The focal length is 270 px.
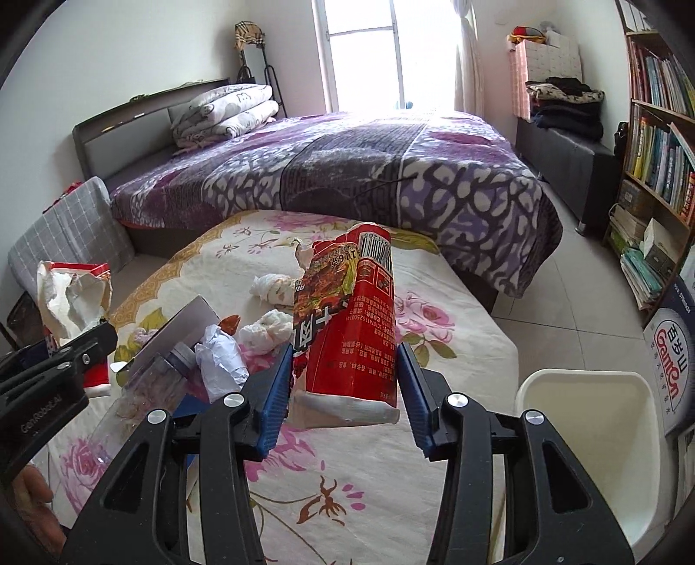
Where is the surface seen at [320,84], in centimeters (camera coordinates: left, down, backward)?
(26.7, -195.4, -209.0)

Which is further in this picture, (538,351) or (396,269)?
(538,351)

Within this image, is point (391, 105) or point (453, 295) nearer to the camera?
point (453, 295)

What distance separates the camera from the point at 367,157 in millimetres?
506

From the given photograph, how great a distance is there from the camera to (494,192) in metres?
0.407

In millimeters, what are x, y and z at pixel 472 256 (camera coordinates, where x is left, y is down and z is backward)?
(-232, -52, -458)

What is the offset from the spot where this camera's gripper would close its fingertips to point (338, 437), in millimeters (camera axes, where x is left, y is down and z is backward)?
(9, 96, -76)

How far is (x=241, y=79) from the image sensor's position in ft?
5.867

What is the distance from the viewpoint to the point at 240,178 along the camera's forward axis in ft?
1.978

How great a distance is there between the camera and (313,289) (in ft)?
0.407

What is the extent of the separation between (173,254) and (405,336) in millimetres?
1064

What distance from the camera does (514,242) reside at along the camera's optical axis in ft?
1.287

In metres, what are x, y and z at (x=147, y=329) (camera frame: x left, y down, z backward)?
(0.309, 0.070, -0.326)

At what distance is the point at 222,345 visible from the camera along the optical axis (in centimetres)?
23.8

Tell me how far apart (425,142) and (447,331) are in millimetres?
520

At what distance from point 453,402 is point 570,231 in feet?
4.199

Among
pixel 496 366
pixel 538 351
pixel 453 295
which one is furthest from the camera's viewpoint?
pixel 538 351

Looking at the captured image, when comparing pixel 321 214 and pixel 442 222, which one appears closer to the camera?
pixel 442 222

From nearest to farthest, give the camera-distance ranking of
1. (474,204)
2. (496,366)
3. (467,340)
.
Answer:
(496,366) → (467,340) → (474,204)

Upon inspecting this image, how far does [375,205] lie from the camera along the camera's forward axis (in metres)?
0.498

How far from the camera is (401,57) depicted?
5.677 feet

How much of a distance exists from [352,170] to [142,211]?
3.021 ft

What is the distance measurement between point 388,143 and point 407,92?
204.5 centimetres

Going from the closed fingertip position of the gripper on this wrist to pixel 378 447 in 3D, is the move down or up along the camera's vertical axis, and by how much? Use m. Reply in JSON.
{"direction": "down", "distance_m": 0.100}

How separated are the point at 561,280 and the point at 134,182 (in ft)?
6.483

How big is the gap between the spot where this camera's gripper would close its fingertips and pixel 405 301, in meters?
0.203

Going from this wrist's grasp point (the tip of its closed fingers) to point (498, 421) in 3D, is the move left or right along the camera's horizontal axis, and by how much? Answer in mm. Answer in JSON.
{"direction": "right", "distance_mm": 47}
